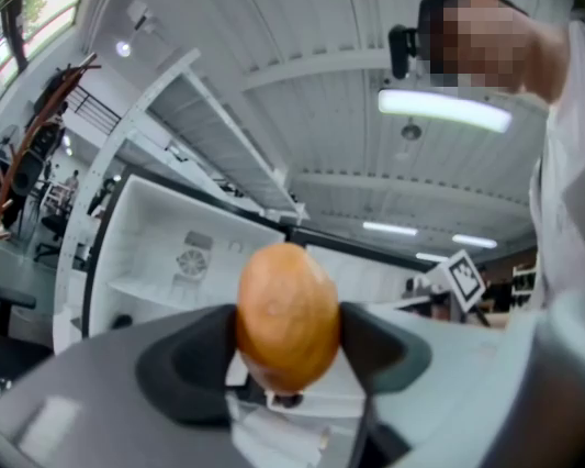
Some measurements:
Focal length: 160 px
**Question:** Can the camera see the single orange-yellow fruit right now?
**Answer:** yes

